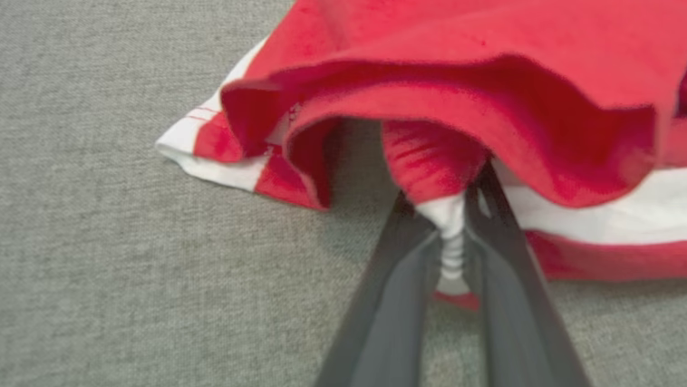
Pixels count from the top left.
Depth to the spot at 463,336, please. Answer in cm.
Relative to the camera, the spot at 463,336 sits at a depth of 12 cm.
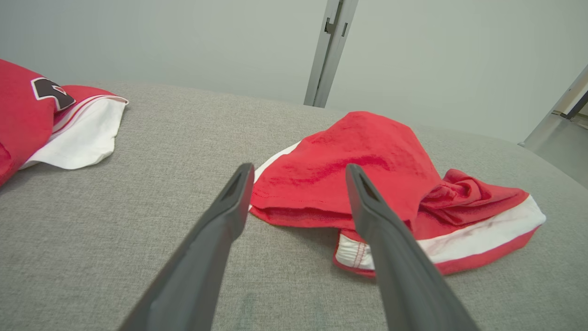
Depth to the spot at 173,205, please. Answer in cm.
Relative to the camera, the spot at 173,205 sits at a depth of 20 cm.
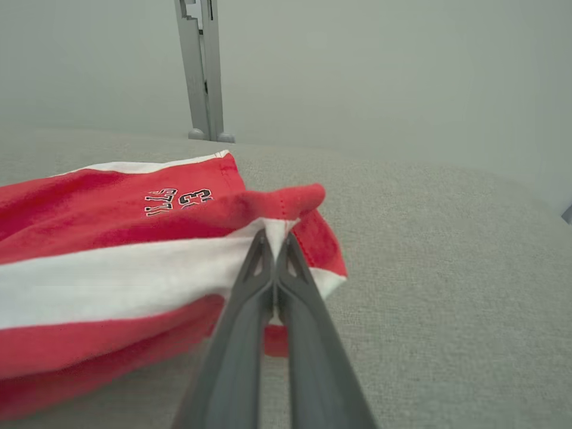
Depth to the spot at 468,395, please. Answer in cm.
Relative to the camera, the spot at 468,395 sits at a depth of 19 cm.
